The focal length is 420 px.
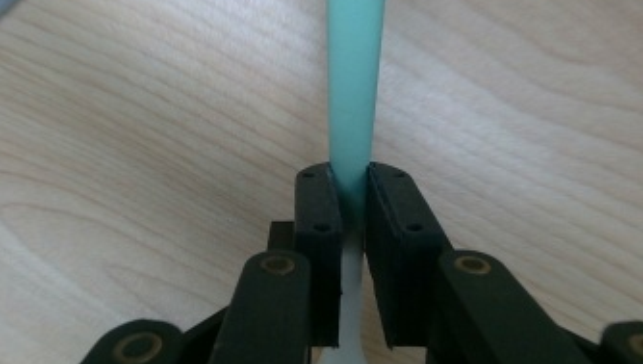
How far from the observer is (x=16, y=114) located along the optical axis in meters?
0.125

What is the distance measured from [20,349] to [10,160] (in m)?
0.062

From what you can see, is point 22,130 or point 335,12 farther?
point 22,130

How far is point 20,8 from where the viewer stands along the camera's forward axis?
0.121 metres

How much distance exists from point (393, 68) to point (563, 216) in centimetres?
7.0

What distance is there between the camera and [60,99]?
0.125 metres

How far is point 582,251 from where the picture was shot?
134 mm

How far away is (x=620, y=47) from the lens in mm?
126

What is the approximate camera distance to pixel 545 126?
0.128 m

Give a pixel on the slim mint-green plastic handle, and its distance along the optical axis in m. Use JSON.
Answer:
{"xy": [359, 56], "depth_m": 0.079}

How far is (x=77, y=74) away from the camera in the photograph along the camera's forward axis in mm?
124

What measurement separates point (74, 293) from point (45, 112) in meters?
0.058

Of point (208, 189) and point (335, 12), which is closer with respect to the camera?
point (335, 12)

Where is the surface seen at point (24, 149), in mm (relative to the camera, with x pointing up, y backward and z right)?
(10, -127, -92)

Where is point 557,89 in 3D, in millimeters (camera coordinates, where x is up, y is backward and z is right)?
(28, -127, 71)

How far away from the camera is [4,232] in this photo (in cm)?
13.0

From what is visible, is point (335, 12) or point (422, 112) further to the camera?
point (422, 112)

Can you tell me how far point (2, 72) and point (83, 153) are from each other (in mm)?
34
